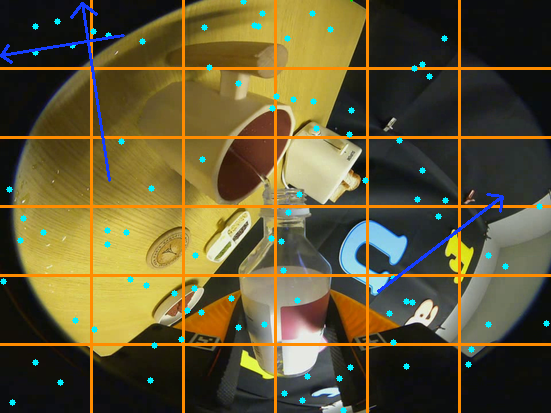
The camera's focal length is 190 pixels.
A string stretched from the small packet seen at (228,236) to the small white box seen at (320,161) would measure 28 centimetres.
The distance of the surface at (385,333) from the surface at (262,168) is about 15 centimetres.
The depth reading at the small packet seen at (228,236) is 38 centimetres.
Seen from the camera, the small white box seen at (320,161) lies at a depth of 41 centimetres.
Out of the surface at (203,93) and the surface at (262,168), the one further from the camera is the surface at (262,168).
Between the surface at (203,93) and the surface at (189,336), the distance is 16 centimetres.
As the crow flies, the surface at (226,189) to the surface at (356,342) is 13 centimetres.
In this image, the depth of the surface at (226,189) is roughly 12 centimetres.
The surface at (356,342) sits 6 centimetres from the camera.
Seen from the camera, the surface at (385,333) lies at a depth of 6 centimetres.
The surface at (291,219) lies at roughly 11 centimetres from the camera.
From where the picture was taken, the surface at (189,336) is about 6 centimetres away.
